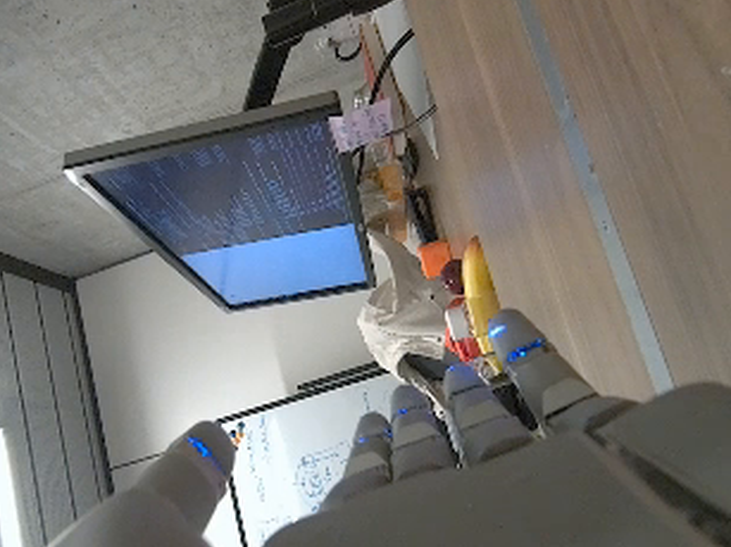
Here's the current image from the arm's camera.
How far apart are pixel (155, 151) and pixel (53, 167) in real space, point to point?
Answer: Roughly 1.27 metres
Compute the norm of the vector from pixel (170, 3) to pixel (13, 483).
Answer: Roughly 1.55 metres
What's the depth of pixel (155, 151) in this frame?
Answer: Roughly 0.67 metres
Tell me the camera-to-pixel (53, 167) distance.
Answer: Roughly 1.67 metres
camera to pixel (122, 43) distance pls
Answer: Roughly 1.33 metres
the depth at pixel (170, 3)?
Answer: Roughly 1.28 metres
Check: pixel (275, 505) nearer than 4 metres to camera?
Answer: Yes
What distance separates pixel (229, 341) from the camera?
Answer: Roughly 2.32 metres
